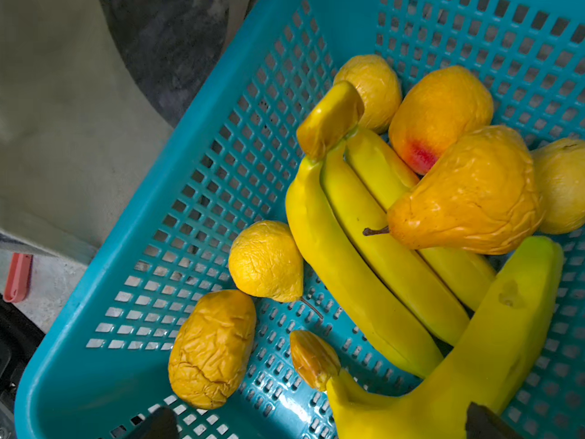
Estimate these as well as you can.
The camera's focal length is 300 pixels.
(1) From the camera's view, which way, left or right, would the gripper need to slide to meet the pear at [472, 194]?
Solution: Right
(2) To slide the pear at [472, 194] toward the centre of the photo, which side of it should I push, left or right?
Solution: Right
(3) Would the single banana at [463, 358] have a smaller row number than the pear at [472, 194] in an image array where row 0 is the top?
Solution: No
